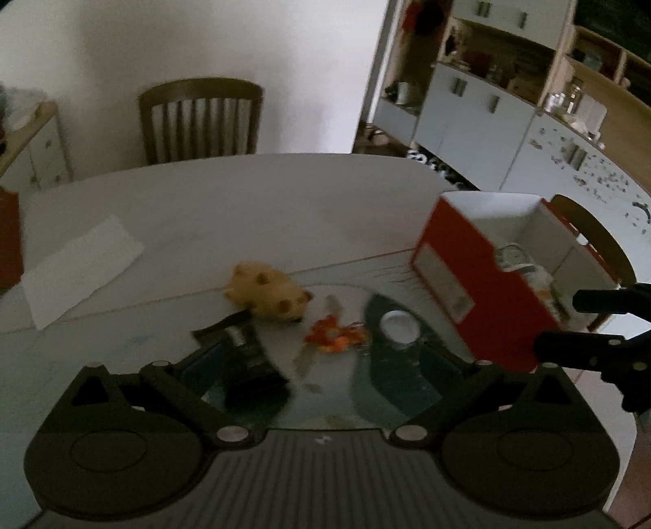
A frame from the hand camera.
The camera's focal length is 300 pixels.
lens-to-spot at (432, 138) distance (m) ... 2.30
sensor-to-spot at (101, 253) distance (m) ... 0.30
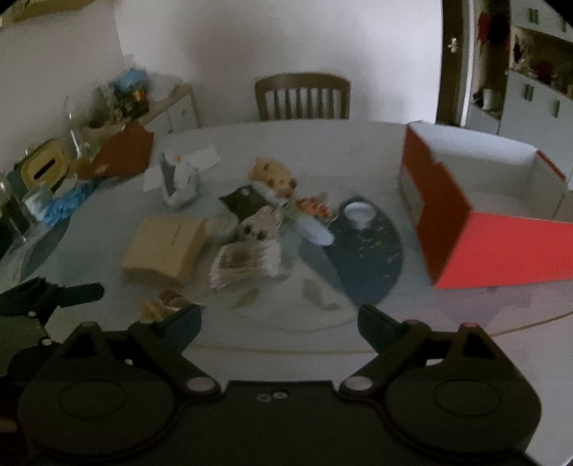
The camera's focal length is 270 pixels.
lens-to-spot at (309, 356) distance (m) ... 0.23
sensor-to-spot at (332, 62) distance (m) ... 1.04
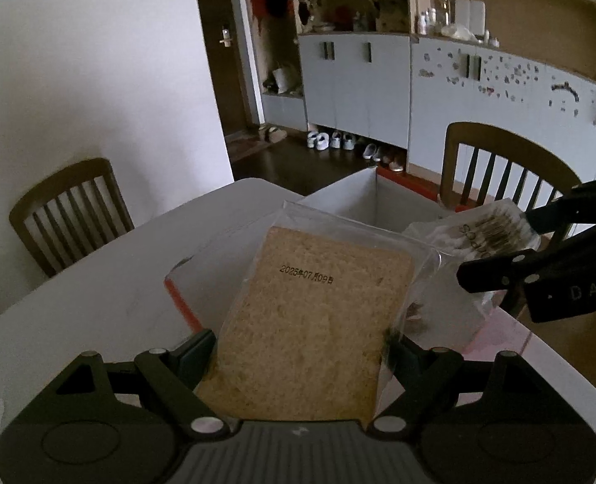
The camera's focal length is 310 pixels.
lens-to-spot at (93, 91) distance (m) ... 0.82
sensor-to-spot at (222, 28) distance (m) ... 2.38
